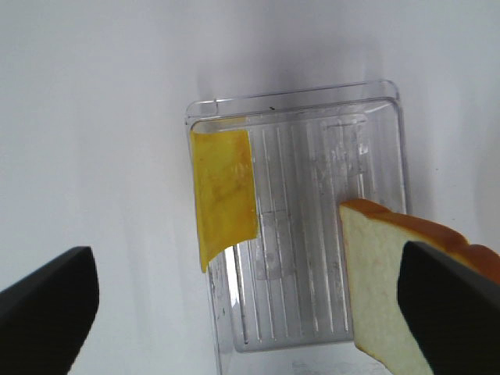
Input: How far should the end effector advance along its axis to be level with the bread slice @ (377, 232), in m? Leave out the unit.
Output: 0.105
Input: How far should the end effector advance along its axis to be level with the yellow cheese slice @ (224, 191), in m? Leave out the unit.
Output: 0.148
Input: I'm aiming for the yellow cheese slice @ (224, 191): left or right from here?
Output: left
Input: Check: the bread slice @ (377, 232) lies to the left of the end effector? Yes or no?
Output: No
